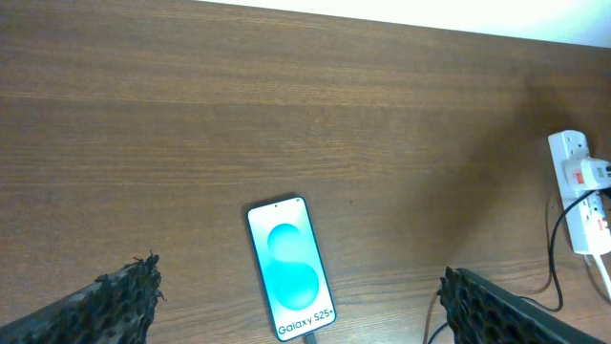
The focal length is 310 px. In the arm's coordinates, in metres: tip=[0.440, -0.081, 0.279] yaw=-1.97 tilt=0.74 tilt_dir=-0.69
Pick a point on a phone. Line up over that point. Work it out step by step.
Phone: at (298, 292)
Going straight down, the gripper lands at: (240, 258)
Gap right in the image ≈ 0.070 m
Gap up in the image ≈ -0.039 m
Image right, in the arm's axes = (cos(yaw), sin(yaw)) = (cos(-1.97), sin(-1.97)) = (-0.389, -0.921)
Image up, in the arm's axes = (-sin(yaw), cos(yaw)) = (0.921, -0.389)
Move = gap right · image right + gap up · image up = 0.070 · (-0.389, -0.921) + (-0.039) · (0.921, -0.389) = (-0.063, -0.049) m
New position = tip + move = (0.440, -0.081) + (-0.063, -0.049) = (0.377, -0.130) m
Distance to move = √((-0.063)² + (-0.049)²) = 0.080 m
Lined up to begin with (within 0.02 m)? 0.080 ≥ 0.02, so no
